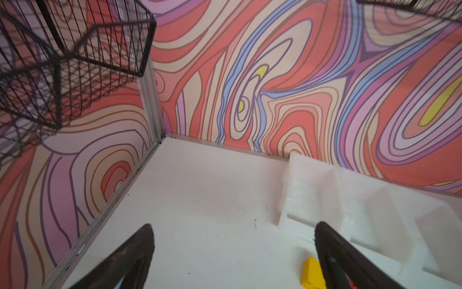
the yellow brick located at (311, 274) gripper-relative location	14 cm right, 24 cm down, 9 cm forward
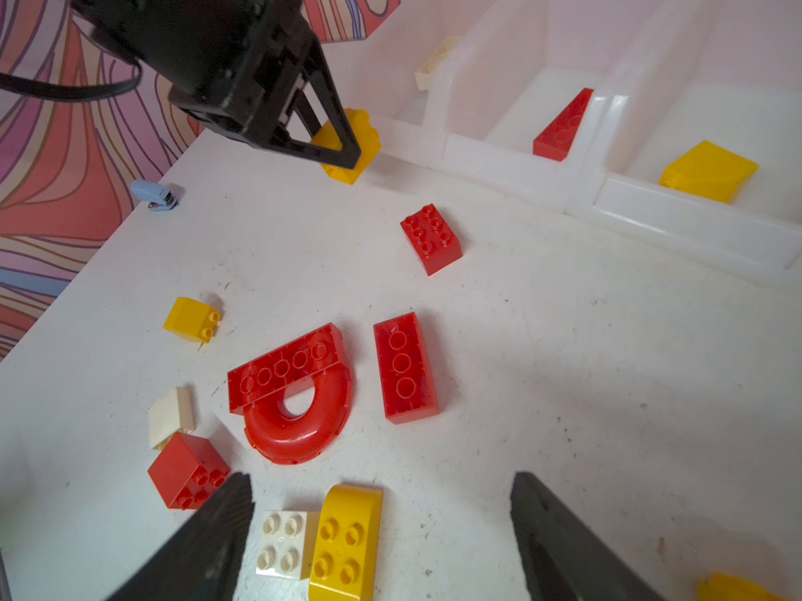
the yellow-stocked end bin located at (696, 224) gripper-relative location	17 cm right, 4 cm up, 12 cm forward
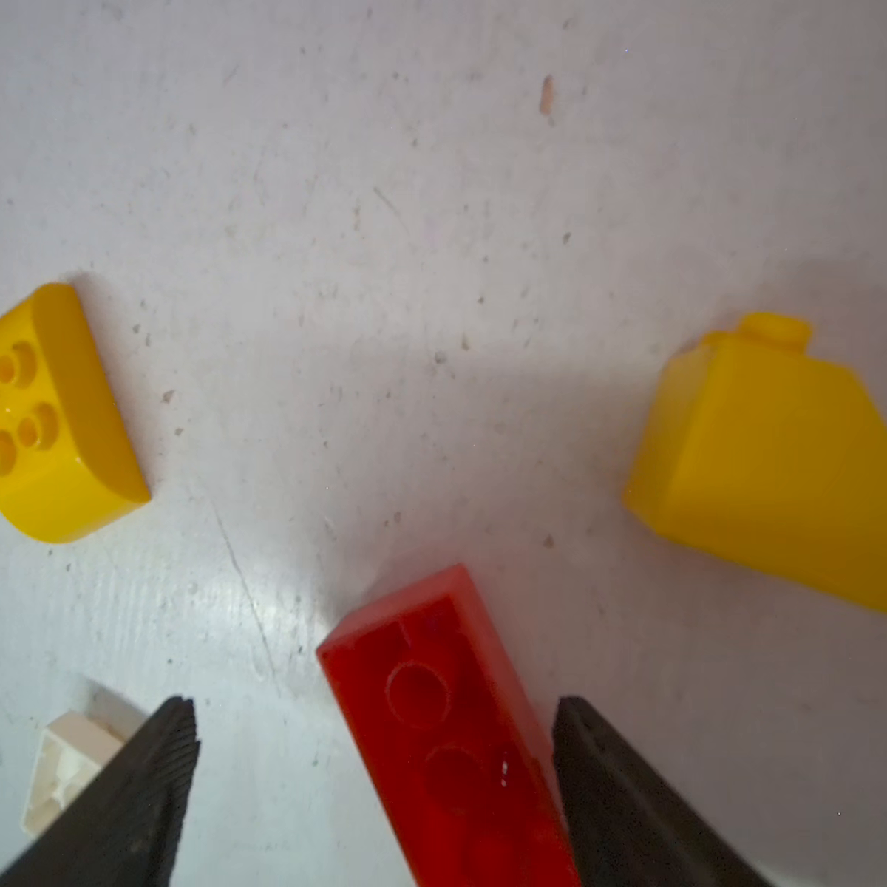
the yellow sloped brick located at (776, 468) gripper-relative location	6 cm right, 5 cm up, 0 cm forward
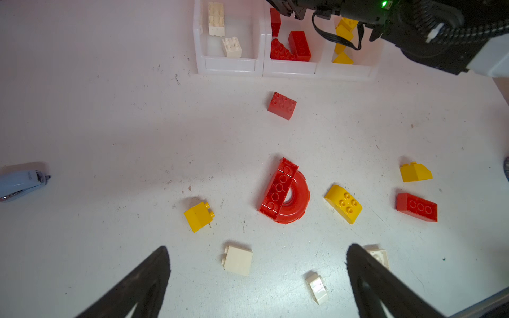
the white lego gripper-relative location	3 cm left, 16 cm down, 11 cm forward
